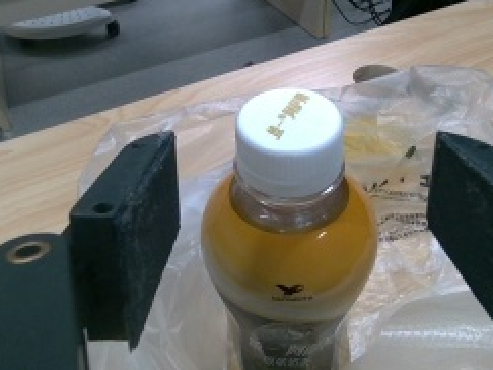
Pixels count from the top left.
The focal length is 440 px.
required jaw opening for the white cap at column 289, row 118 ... 3 cm
